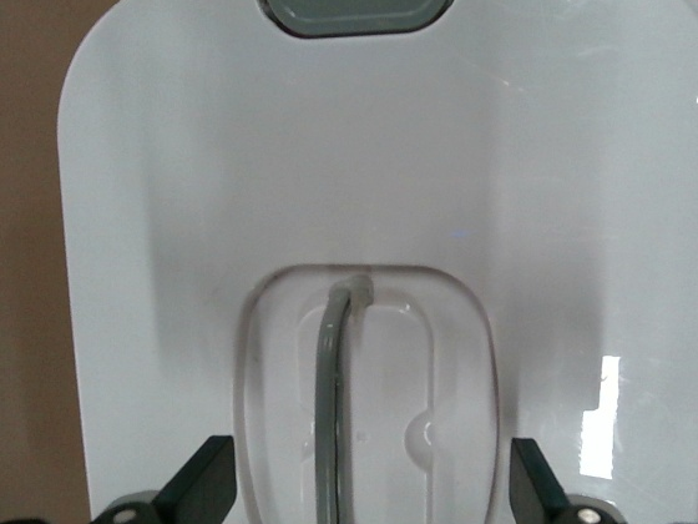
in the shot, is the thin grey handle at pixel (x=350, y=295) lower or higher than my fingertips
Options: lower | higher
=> higher
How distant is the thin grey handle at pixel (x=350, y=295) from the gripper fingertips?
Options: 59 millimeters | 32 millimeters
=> 59 millimeters
